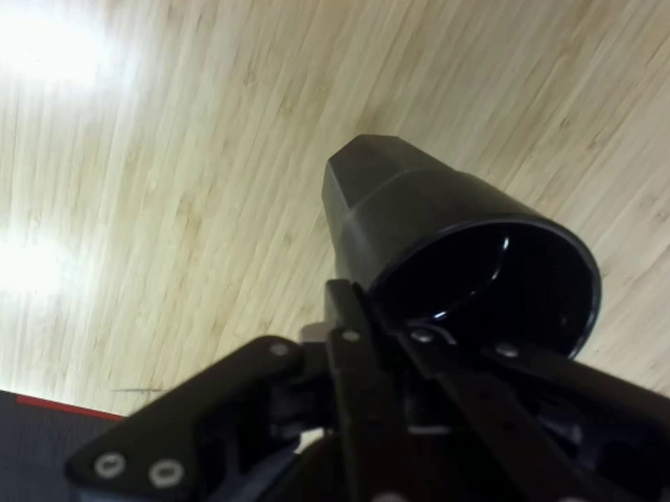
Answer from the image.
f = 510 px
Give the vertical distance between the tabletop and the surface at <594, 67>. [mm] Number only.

0

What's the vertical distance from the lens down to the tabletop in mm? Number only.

287

